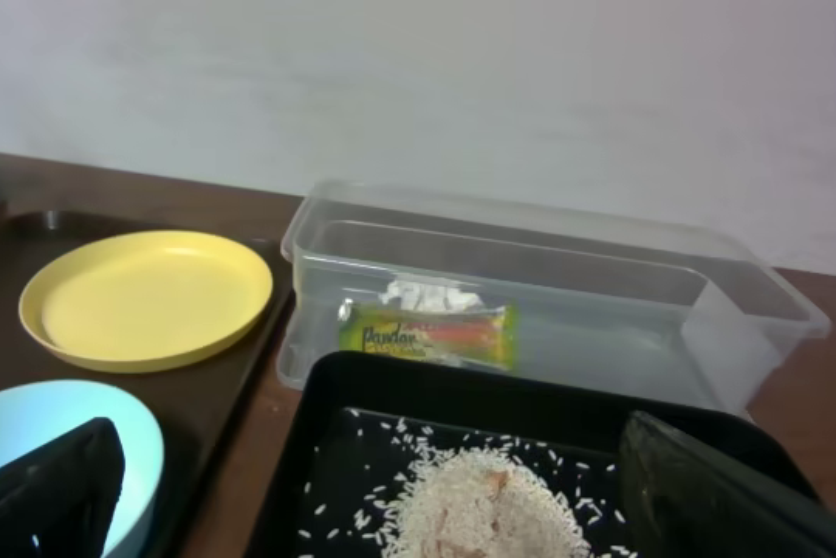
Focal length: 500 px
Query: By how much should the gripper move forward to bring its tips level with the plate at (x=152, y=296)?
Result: 28.9 centimetres
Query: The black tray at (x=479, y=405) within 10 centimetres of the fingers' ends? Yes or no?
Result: no
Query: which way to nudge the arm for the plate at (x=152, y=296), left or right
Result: left
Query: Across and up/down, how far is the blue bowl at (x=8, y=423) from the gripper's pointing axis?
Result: left by 17.7 centimetres, then down by 10.0 centimetres
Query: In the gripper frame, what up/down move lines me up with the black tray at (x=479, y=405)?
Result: down by 12.7 centimetres
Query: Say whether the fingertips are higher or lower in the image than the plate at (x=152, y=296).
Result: lower
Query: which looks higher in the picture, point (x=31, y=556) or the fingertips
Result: the fingertips
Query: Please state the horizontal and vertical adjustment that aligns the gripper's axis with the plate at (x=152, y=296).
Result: left by 16.9 centimetres, then down by 11.2 centimetres
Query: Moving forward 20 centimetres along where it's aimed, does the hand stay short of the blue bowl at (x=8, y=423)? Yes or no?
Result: no
